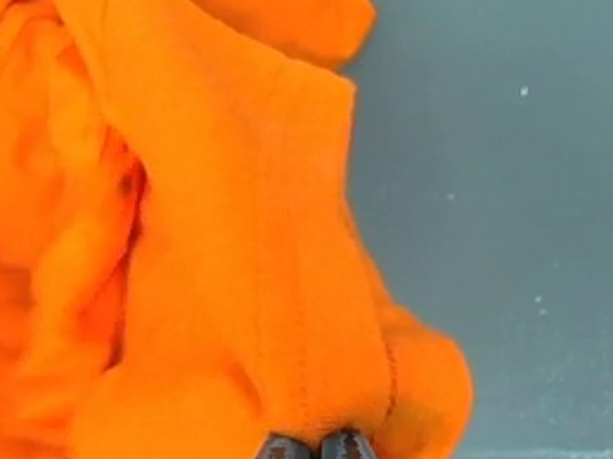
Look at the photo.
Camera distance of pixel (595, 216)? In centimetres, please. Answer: I'd say 36.6 centimetres.
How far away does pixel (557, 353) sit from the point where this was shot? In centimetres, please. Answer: I'd estimate 36.0 centimetres.
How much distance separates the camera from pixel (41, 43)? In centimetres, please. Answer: It's 36.1 centimetres away.
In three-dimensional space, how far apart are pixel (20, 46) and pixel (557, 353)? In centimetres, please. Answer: That's roughly 23.9 centimetres.
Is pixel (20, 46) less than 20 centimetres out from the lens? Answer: Nope.
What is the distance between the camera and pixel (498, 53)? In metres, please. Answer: Roughly 0.380 metres.
